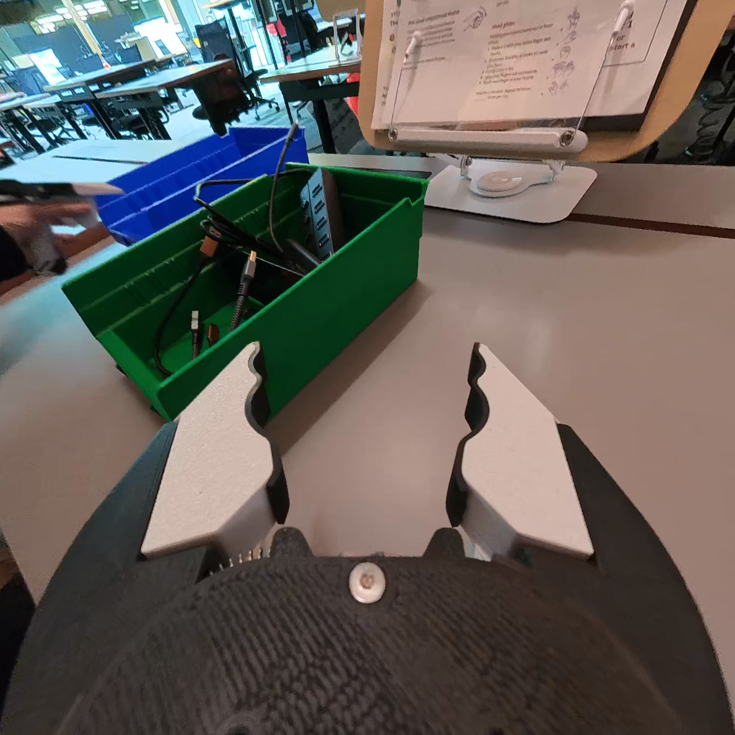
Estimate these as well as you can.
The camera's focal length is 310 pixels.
Q1. Camera distance of the grey USB hub located at [320, 214]? Roughly is fine. Reply in plain English.
A1. 344 millimeters from the camera.

Q2. How far does the camera sit from the point at [478, 40]? Roughly is fine. Reply in plain English.
A2. Around 310 millimeters.

Q3. depth of the document stand located at [509, 119]
Roughly is fine. Reply in plain English.
A3. About 310 millimeters.

Q4. Which of the two, the green bin located at [342, 302] or the point at [628, 254], is further from the camera? Reply in plain English.
A4. The point at [628, 254] is deeper.

Q5. Quick check: how far is the point at [110, 35] from the point at [463, 327]? Roughly is fine. Reply in plain English.
A5. It's about 6930 millimeters.

Q6. Please tell me the depth of the point at [688, 257] as seen from the camera. Roughly is fine. Reply in plain English.
A6. Estimated at 308 millimeters.

Q7. What is the depth separation between the point at [463, 327] and the point at [110, 35], the farther of the two? Roughly is fine. Reply in plain English.
A7. Looks like 3889 millimeters.

Q8. If I'm looking through this camera, how far away is the point at [84, 15]? Roughly is fine. Reply in plain English.
A8. I'd estimate 4128 millimeters.

